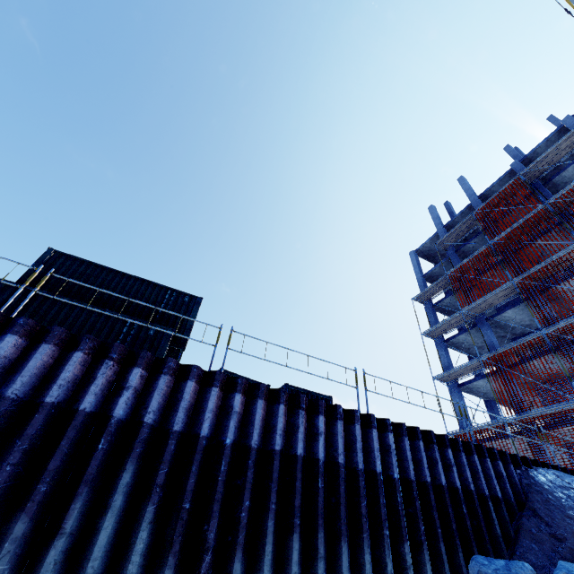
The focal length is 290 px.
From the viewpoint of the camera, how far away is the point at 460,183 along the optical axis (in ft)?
98.6

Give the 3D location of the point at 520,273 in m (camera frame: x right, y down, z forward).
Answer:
(17.20, -1.02, 21.12)

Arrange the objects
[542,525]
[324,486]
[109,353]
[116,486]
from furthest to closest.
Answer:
1. [542,525]
2. [324,486]
3. [109,353]
4. [116,486]

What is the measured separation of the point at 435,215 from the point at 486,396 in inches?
742

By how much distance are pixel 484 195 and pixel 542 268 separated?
483 inches

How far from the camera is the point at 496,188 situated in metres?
26.8

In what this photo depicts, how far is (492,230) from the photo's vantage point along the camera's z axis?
24547 millimetres

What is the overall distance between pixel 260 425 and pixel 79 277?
31.5ft

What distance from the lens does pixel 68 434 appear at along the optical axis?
4395mm

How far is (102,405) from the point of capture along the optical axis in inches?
193

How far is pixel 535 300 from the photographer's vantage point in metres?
17.8

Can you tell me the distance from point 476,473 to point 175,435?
7.89m

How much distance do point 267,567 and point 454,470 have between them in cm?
536

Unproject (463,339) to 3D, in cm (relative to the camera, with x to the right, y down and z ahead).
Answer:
(1507, 449, 2455)

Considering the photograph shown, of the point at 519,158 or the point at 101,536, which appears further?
the point at 519,158

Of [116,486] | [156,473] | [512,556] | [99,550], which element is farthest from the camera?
[512,556]

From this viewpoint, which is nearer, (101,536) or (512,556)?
(101,536)

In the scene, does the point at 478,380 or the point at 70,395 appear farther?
the point at 478,380

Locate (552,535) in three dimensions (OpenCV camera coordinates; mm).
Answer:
(6225, 5826, 6719)

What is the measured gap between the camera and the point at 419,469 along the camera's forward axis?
6992 mm

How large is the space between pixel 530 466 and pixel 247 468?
911 centimetres

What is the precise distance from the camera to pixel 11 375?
15.1 ft

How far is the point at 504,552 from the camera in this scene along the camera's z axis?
666cm
